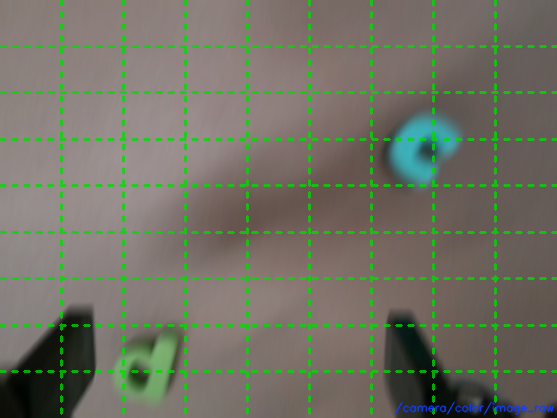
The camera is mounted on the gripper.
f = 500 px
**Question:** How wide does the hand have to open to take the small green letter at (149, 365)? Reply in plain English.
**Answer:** Looks like 0.024 m.

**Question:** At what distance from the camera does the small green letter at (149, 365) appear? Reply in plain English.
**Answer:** That's 0.214 m.

